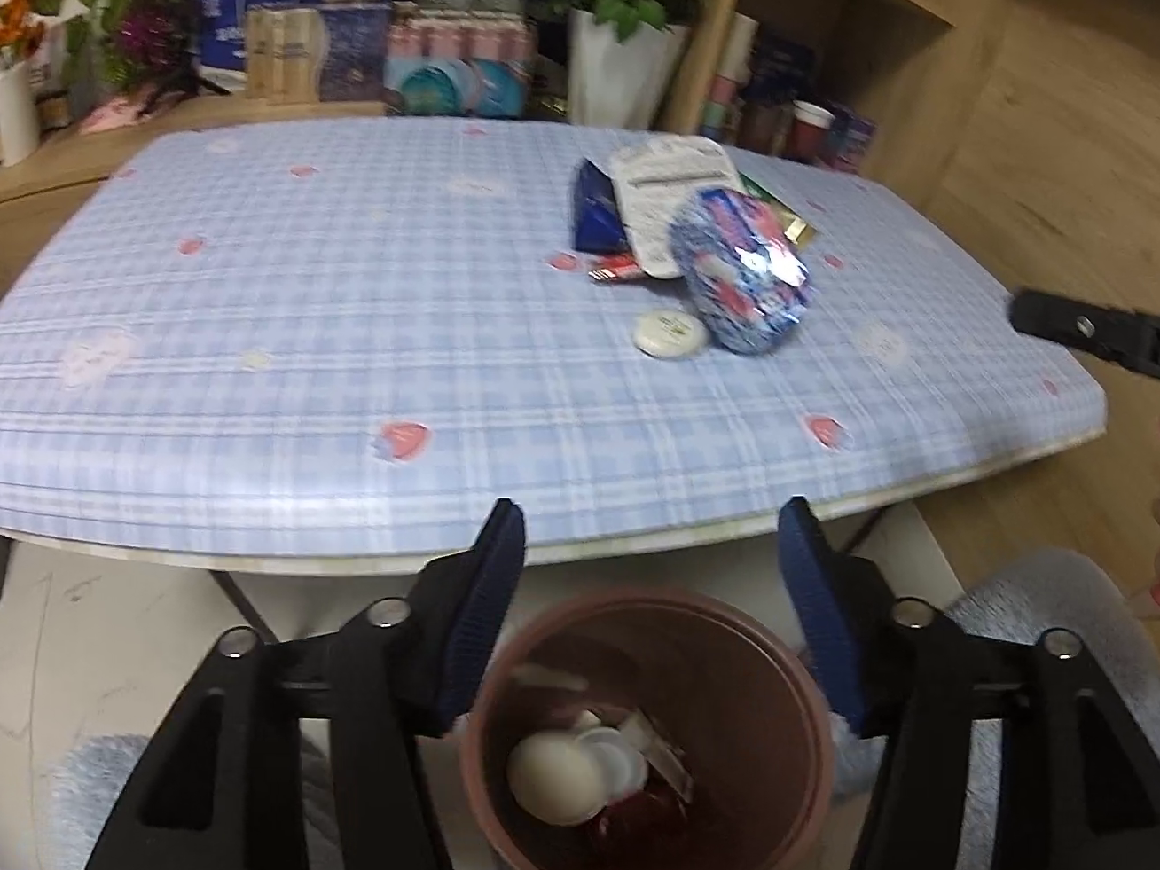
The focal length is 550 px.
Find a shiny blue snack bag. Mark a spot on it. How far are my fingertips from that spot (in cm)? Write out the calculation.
Where the fingertips would meet: pixel (645, 508), depth ≈ 13.1 cm
Shiny blue snack bag: pixel (747, 278), depth ≈ 38.2 cm
Ahead = object depth − fingertip depth = 38.2 − 13.1 = 25.1 cm
Right of the fingertips ≈ 7.2 cm
Down from the fingertips ≈ -9.7 cm
Total distance = √(ahead² + right² + down²) = √(25.1² + 7.2² + (-9.7)²) = 27.9 cm
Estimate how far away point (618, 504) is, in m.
0.276
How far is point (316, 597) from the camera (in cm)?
60.0
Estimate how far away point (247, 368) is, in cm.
26.1
